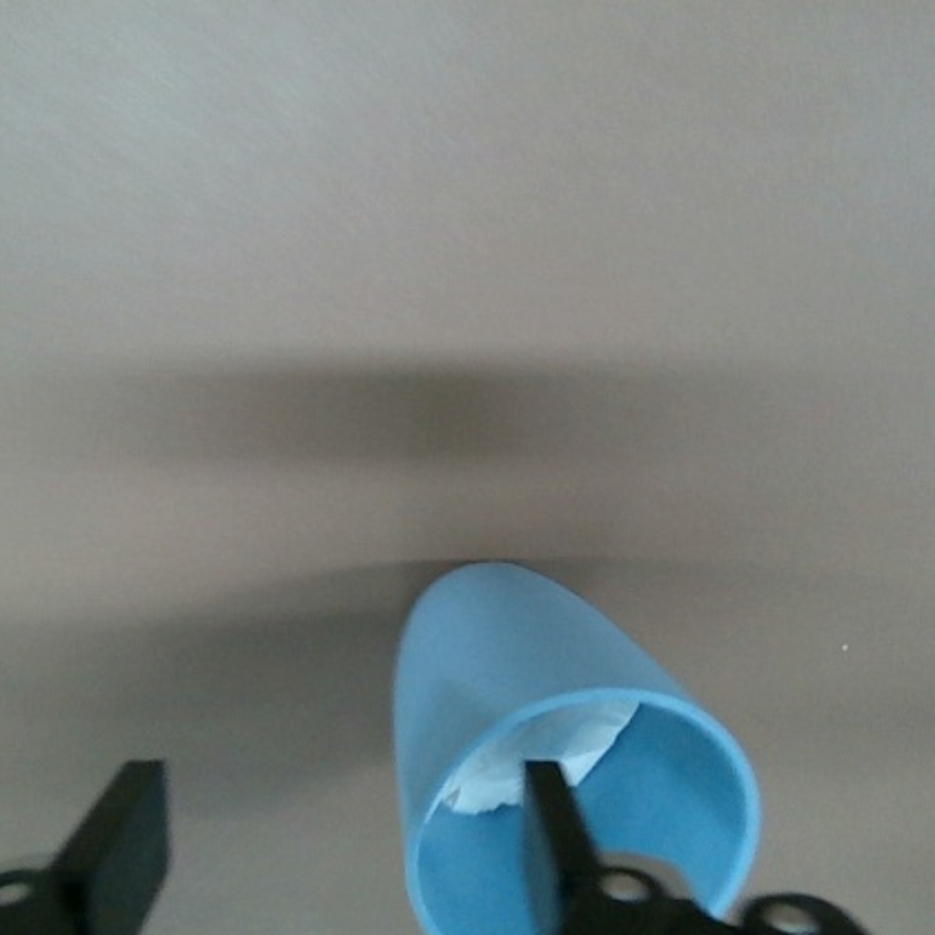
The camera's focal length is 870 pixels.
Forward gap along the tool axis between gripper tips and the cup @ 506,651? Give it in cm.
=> about 5.1 centimeters
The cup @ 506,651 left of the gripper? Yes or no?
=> no
